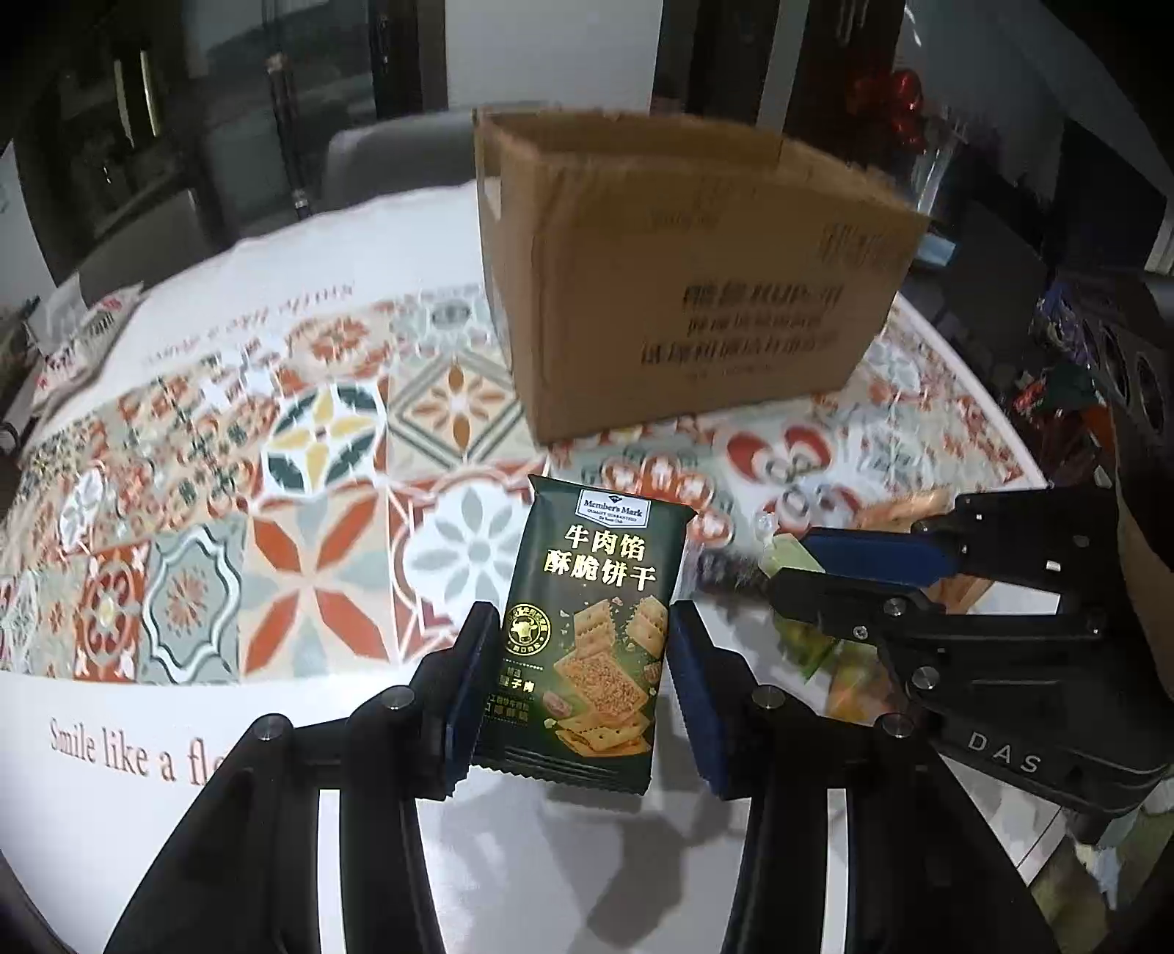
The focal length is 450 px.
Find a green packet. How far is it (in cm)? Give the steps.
Location: (585, 624)
Edges: (503, 620), (662, 652)
Size in the image = √((662 - 503)² + (652 - 620)²) = 162 px
True size ≈ 4.4 cm
Depth = focal length · true size / size in the image = 450 · 4.4 / 162 = 12.2 cm
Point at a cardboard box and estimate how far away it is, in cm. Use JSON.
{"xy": [670, 266], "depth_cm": 16.3}
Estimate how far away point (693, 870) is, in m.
0.14
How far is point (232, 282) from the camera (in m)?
0.37
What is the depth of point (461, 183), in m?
0.51
